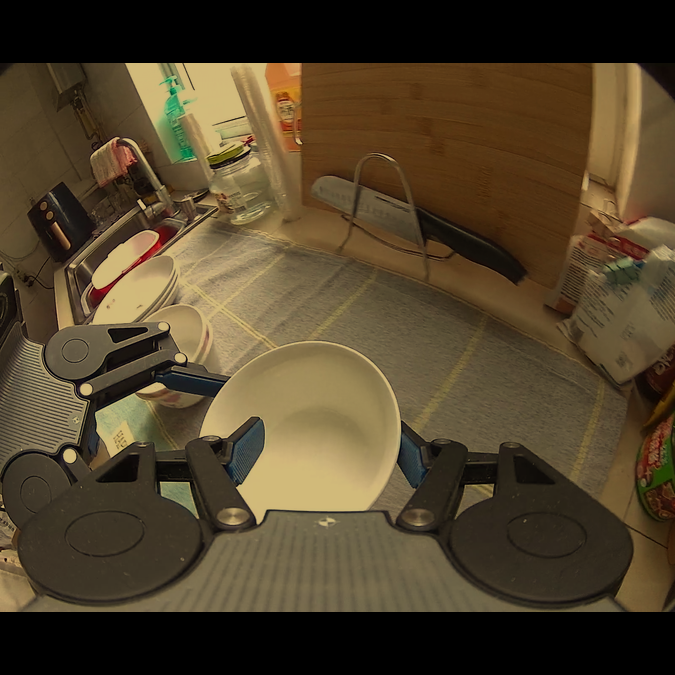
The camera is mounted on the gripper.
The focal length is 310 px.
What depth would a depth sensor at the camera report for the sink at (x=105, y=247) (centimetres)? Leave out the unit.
91.4
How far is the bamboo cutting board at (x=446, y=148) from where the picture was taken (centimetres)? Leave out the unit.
24.5
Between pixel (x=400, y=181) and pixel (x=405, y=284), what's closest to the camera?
pixel (x=400, y=181)
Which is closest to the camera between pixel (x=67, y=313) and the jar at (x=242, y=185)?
jar at (x=242, y=185)
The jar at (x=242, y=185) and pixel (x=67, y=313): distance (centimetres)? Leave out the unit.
57.3
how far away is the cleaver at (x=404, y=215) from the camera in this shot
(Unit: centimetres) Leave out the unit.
31.0
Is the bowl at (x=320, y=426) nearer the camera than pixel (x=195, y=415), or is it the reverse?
bowl at (x=320, y=426)
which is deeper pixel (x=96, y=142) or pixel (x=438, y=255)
pixel (x=96, y=142)
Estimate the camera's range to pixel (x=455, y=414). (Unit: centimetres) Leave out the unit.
25.0
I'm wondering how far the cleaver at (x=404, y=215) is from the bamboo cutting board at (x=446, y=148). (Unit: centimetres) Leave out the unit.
9.1
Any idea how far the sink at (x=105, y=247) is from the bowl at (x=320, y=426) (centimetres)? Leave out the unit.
119.6
